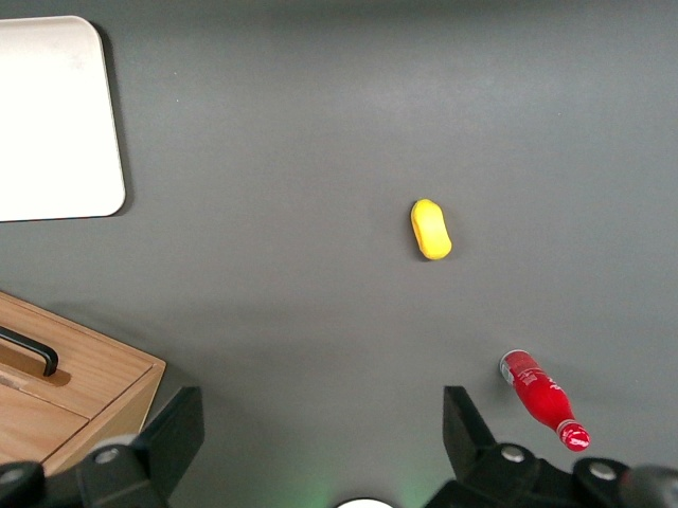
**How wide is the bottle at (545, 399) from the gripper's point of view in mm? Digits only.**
50

